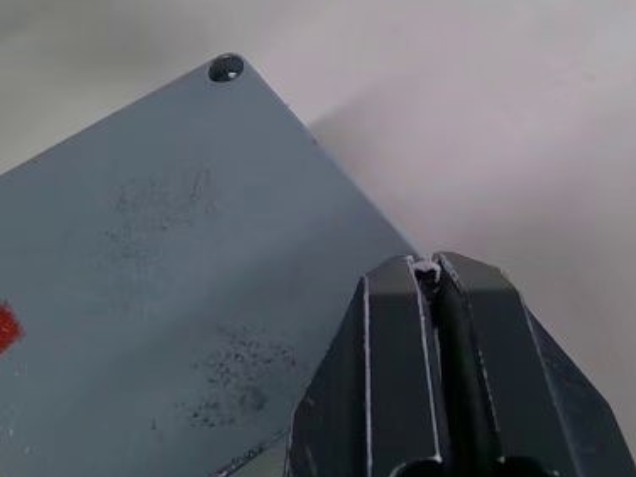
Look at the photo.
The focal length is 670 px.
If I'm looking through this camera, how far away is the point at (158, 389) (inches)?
4.2
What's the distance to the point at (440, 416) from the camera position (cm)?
6.3
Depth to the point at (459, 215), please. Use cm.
17.4
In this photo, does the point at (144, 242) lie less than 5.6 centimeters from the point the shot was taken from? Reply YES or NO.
NO.
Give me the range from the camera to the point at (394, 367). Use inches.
2.7
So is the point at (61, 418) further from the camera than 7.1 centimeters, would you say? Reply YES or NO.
YES.
